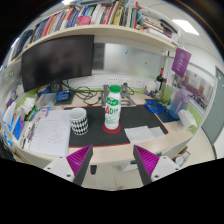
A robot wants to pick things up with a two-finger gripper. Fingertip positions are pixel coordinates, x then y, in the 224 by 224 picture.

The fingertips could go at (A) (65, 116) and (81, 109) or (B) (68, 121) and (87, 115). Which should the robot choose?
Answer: B

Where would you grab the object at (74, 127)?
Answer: [[68, 120], [88, 116]]

